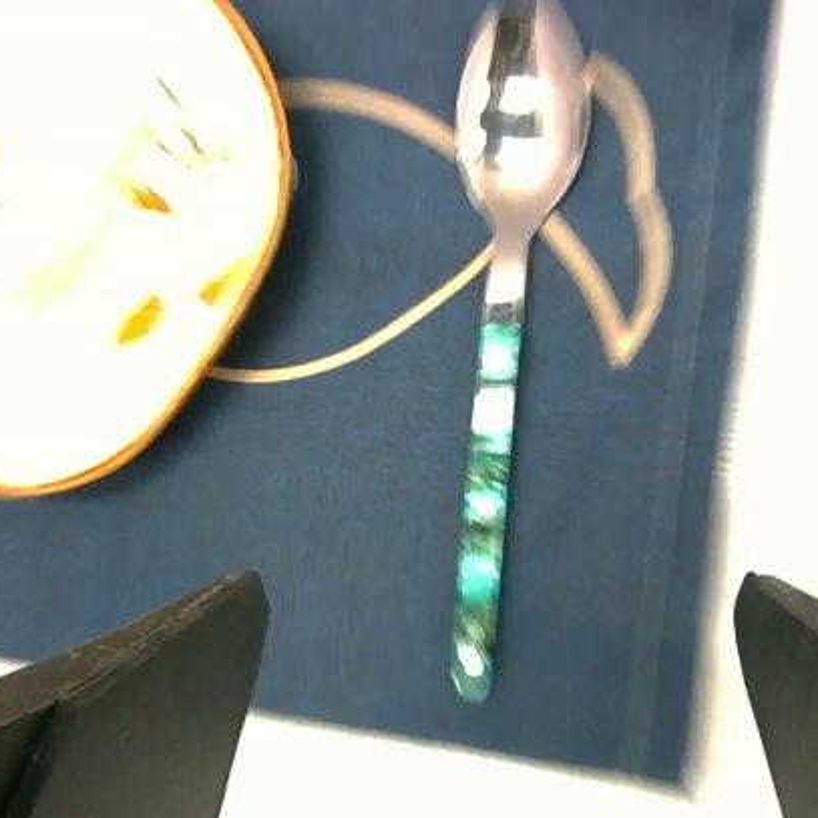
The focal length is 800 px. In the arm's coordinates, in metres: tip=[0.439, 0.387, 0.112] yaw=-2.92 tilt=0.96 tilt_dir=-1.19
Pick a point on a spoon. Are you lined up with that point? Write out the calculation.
Spoon: pixel (523, 95)
Going straight down, the gripper lands at: (573, 572)
Gap right in the picture ≈ -0.011 m
Gap up in the picture ≈ 0.148 m
Picture right, in the arm's axes = (cos(yaw), sin(yaw)) = (cos(-2.92), sin(-2.92)) = (-0.976, -0.220)
Picture up, in the arm's axes = (-sin(yaw), cos(yaw)) = (0.220, -0.976)
Move = gap right × picture right + gap up × picture up = -0.011 × (-0.976, -0.220) + 0.148 × (0.220, -0.976) = (0.043, -0.142) m
Goal = tip + move = (0.439, 0.387) + (0.043, -0.142) = (0.482, 0.245) m
Length of the move = √(0.043² + (-0.142)²) = 0.148 m
Lined up (within 0.02 m)? 0.148 ≥ 0.02, so no
